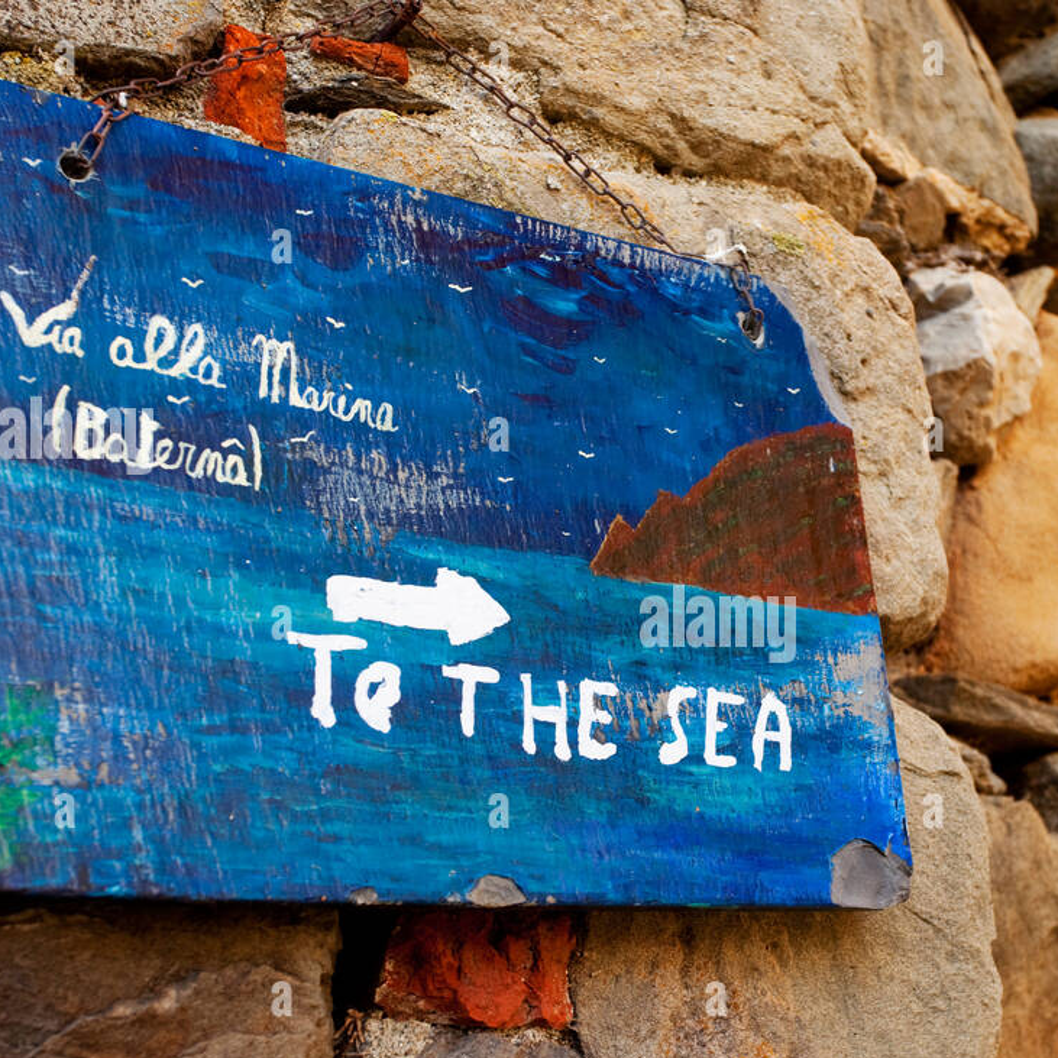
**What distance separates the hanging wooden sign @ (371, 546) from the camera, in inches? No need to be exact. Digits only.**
35

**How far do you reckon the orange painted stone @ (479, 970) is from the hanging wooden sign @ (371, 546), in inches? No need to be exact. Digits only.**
7

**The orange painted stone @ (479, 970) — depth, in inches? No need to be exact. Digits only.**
37

